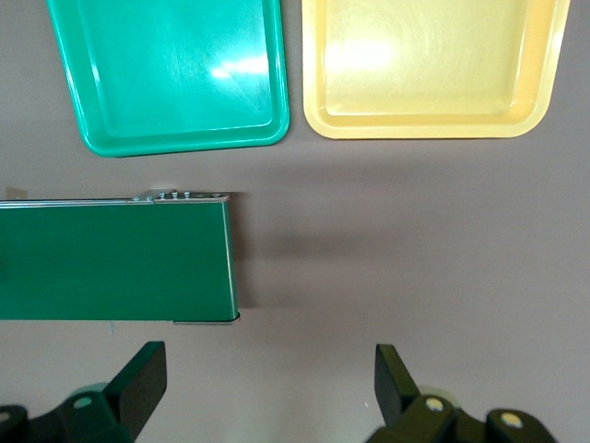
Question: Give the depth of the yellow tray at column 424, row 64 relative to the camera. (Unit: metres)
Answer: 0.40

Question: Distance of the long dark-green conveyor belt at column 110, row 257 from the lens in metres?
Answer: 0.42

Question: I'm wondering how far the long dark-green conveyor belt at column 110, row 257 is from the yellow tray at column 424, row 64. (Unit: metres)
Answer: 0.43

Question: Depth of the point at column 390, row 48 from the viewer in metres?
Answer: 0.40

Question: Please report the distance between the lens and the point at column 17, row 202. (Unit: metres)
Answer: 0.44

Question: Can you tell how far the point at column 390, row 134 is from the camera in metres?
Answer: 0.41

